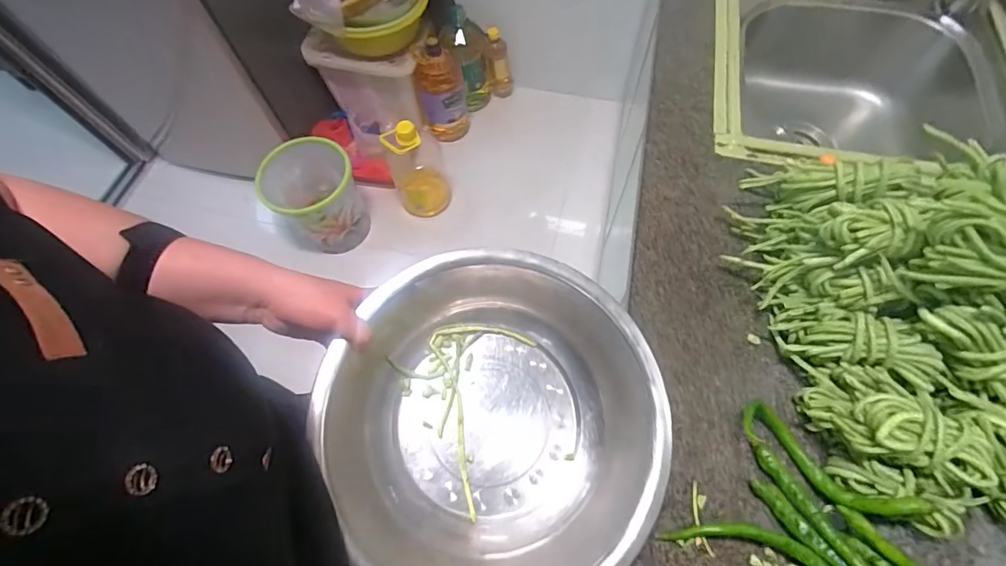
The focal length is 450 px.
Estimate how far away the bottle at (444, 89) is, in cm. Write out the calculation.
Endpoints: (428, 37), (451, 142)
Actual size ≈ 34.3 cm
Size in pixels = √((451 − 428)² + (142 − 37)²) = 107 px
Depth = focal length × actual size ÷ size in pixels = 450 × 34.3 ÷ 107 = 144.3 cm
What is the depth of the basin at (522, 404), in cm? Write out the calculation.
Endpoints: (309, 407), (671, 409)
Actual size ≈ 35.1 cm
Size in pixels = √((671 − 309)² + (409 − 407)²) = 362 px
Depth = focal length × actual size ÷ size in pixels = 450 × 35.1 ÷ 362 = 43.6 cm
